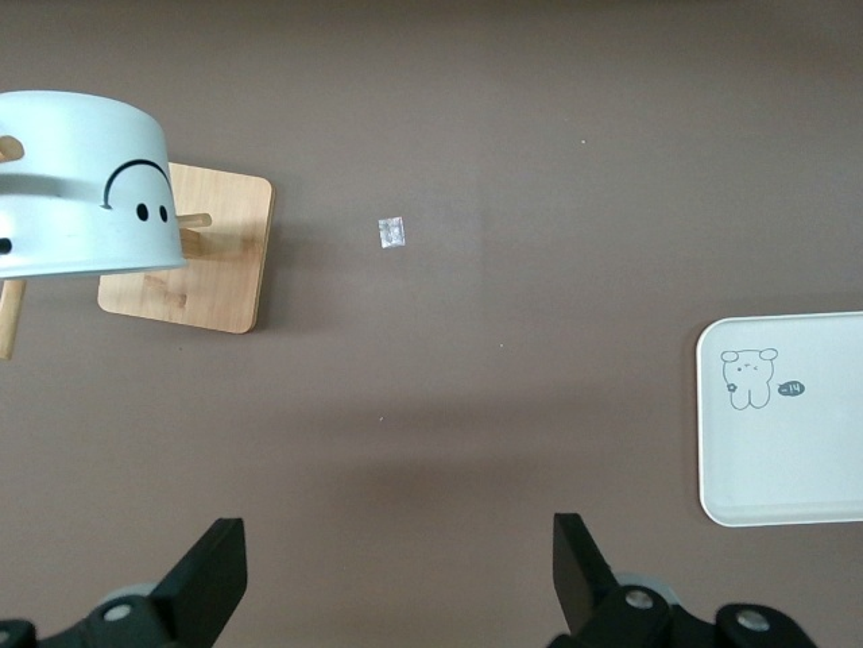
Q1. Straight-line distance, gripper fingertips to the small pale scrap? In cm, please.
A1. About 41 cm

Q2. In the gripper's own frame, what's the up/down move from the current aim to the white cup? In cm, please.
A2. 12 cm up

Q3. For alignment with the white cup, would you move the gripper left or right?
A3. Left

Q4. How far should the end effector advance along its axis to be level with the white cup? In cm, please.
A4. About 10 cm

